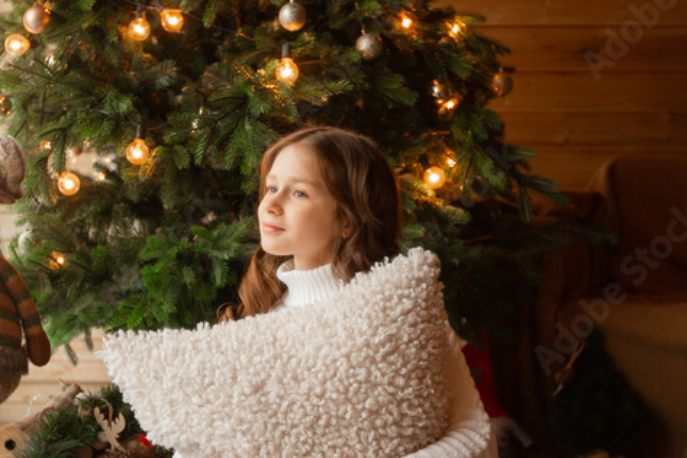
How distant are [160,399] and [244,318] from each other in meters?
0.17

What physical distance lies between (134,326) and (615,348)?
1.37 meters

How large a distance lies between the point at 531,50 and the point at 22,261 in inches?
77.7

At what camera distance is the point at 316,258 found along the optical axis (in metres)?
1.38

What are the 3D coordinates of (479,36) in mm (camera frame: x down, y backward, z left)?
(-418, -2054, -293)

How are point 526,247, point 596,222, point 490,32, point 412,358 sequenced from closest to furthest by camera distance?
point 412,358 → point 526,247 → point 596,222 → point 490,32

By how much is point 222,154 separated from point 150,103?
9.0 inches

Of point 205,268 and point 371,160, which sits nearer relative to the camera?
point 371,160

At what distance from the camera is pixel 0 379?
154cm

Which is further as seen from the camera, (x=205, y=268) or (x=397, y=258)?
(x=205, y=268)

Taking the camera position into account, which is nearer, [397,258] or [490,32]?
[397,258]

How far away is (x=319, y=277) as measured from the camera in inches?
53.8

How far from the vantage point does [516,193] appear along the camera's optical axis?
7.06 ft

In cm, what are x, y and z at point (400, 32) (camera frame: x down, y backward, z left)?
(-40, -190, -11)

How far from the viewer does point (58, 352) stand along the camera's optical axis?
2714mm

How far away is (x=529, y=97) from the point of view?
3.30 m

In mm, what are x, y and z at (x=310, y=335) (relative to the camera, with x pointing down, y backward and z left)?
(146, -1243, 45)

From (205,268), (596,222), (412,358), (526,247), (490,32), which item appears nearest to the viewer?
(412,358)

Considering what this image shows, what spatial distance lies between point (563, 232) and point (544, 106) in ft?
4.10

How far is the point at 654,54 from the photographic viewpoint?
321 cm

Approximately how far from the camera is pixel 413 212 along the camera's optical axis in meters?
1.83

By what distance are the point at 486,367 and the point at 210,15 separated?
1.18 metres

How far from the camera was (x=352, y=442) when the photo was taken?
1.20 metres
